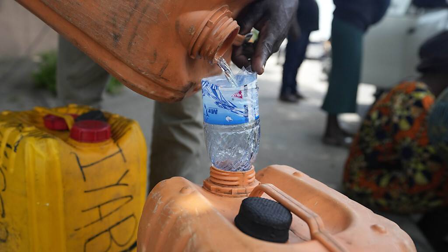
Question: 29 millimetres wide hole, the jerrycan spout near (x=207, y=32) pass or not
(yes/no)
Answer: no

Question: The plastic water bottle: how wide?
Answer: roughly 68 millimetres

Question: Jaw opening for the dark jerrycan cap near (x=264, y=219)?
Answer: Around 55 millimetres across.

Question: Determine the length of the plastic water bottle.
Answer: It measures roughly 117 millimetres.

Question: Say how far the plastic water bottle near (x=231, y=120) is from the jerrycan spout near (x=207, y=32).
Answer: approx 107 millimetres

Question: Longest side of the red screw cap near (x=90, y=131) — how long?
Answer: 55 millimetres.

